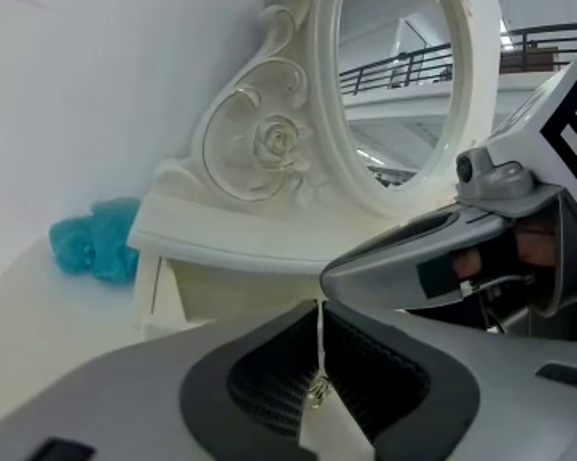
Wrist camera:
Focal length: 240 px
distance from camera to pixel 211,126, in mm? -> around 243 millimeters
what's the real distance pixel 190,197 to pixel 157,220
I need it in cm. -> around 9.1 centimeters
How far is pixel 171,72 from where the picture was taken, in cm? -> around 23.9 centimeters
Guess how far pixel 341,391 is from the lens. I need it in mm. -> around 104 millimeters
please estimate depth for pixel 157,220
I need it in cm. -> around 17.6 centimeters
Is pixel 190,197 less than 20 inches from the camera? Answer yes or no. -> yes
